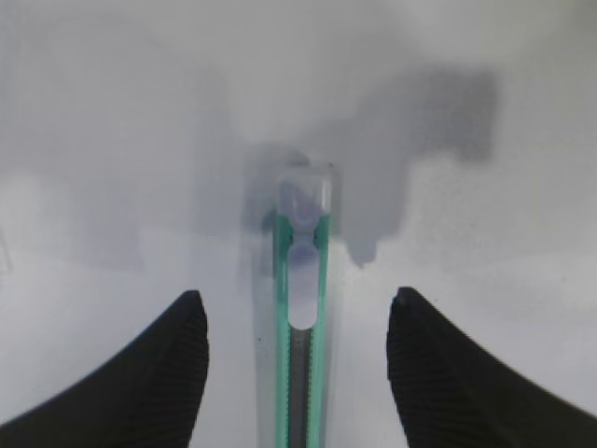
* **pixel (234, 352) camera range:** 15 centimeters
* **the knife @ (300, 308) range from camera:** 14 centimeters
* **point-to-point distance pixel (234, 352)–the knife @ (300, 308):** 3 centimeters
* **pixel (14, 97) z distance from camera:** 12 centimeters
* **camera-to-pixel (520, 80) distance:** 13 centimeters
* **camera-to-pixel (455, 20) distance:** 12 centimeters
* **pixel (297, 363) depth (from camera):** 15 centimeters
